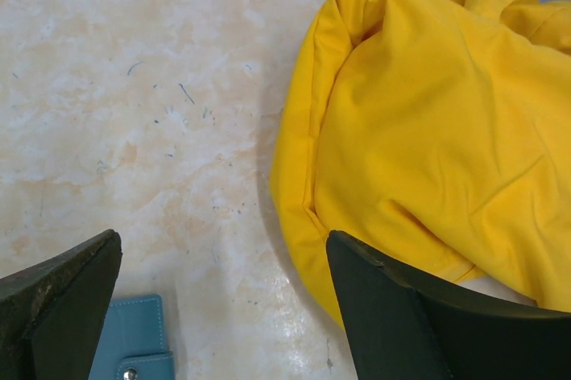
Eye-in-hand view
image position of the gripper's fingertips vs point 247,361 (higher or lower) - Higher.
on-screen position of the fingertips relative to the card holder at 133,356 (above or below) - Above.
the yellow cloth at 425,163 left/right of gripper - Right.
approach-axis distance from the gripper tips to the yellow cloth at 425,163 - 3.1 inches.
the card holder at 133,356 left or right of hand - Left.
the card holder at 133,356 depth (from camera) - 9.8 inches.
